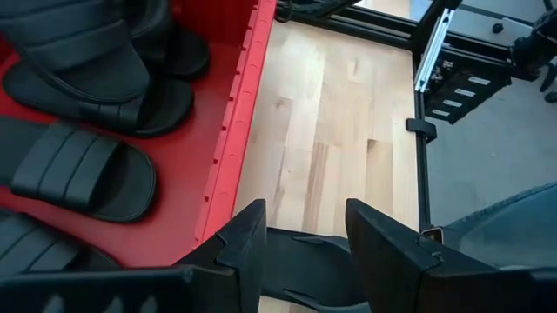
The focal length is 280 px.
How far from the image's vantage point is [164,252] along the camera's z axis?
371 millimetres

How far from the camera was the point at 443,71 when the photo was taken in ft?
2.261

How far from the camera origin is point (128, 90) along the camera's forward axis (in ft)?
1.175

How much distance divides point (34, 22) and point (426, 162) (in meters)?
0.569

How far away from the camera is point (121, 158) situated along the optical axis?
0.387m

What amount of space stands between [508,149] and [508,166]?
0.427 feet

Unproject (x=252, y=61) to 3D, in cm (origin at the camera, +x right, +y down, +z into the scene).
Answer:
(-2.7, -9.5, 27.2)

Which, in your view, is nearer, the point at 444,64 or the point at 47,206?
the point at 47,206

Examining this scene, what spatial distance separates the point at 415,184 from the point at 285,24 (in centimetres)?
42.0

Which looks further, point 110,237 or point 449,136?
point 449,136

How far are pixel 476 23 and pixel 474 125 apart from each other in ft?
3.573

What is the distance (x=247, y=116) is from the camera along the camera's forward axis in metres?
0.245

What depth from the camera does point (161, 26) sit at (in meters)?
0.400

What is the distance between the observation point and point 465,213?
1.473 m

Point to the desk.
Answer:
(348, 130)

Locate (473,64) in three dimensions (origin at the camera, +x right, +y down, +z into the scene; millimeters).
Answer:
(436, -216, 632)

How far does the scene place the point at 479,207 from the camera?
150.3 cm

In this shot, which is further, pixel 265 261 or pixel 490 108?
pixel 490 108
